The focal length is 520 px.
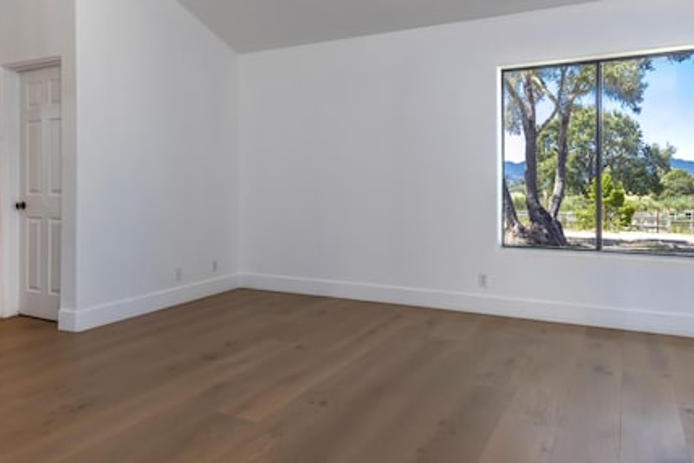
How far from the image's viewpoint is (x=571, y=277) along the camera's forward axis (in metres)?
4.45

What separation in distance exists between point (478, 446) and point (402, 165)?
3090mm

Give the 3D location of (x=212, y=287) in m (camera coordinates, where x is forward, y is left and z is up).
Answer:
(5.58, 1.42, -0.58)

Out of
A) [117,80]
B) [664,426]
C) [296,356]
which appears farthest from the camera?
[117,80]

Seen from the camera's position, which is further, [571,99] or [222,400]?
[571,99]

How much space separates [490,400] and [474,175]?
7.64ft

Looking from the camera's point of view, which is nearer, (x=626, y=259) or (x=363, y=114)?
(x=626, y=259)

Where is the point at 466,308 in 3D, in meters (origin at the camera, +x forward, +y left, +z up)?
(4.85, -1.09, -0.69)

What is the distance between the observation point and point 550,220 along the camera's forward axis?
4654mm

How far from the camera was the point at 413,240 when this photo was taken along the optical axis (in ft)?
16.6

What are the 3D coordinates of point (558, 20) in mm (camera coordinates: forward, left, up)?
(4356, -1802, 1800)

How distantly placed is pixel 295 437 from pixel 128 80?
3.46 m

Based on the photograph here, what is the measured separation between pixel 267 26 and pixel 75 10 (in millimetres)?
1845

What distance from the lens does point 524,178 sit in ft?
15.5

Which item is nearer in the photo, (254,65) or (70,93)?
(70,93)

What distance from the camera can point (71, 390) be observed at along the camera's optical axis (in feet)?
9.85

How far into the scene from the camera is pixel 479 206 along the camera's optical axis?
4.73 meters

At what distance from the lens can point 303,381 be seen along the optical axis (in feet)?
10.5

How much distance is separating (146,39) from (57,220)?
1.79m

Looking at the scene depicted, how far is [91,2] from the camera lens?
4089mm

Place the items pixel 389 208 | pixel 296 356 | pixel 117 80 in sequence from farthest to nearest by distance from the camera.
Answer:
pixel 389 208, pixel 117 80, pixel 296 356

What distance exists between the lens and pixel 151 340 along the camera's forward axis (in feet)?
13.0

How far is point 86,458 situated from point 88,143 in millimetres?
2694
